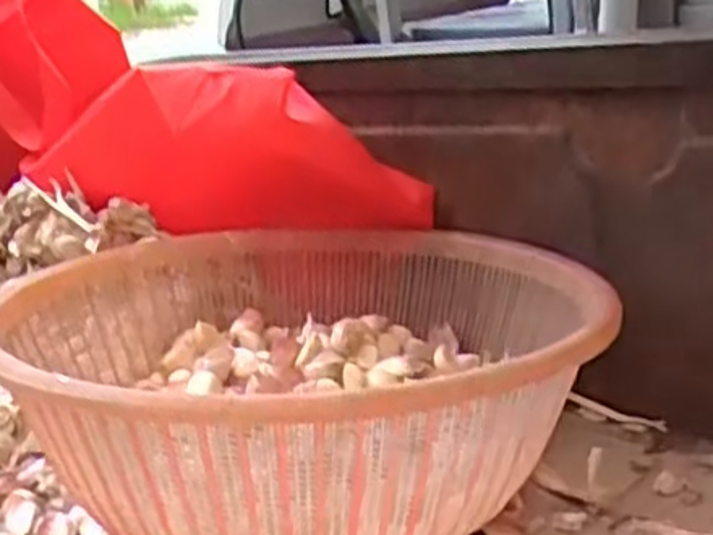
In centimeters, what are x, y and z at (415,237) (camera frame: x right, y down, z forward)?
(4.4, -2.2, 74.7)

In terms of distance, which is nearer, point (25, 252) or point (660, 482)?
point (660, 482)

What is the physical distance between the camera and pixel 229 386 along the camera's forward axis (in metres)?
0.633

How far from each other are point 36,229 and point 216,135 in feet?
0.670

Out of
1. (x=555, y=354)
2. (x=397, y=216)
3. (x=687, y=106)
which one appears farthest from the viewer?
(x=397, y=216)

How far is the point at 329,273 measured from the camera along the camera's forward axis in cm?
76.8

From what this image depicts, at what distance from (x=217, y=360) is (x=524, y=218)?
0.772ft

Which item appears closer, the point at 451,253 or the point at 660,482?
the point at 660,482

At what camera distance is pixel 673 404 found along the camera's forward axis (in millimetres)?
666

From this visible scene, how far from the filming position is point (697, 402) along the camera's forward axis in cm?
66.0

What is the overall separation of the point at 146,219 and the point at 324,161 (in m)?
0.186

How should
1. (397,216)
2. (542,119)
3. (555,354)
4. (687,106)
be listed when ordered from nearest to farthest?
1. (555,354)
2. (687,106)
3. (542,119)
4. (397,216)

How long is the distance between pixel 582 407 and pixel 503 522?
0.528 ft

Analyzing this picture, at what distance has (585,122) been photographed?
0.644 meters

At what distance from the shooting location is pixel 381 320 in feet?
2.404

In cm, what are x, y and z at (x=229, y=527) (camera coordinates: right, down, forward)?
(-6.0, 12.2, 46.2)

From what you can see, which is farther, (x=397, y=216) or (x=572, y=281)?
(x=397, y=216)

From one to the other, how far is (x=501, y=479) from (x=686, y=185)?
0.761 feet

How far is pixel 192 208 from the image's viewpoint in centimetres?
80.7

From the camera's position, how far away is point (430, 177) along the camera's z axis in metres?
0.761

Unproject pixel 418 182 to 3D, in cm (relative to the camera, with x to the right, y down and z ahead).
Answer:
(4.7, -6.4, 75.8)

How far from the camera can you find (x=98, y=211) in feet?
2.751

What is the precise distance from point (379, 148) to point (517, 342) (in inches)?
7.85
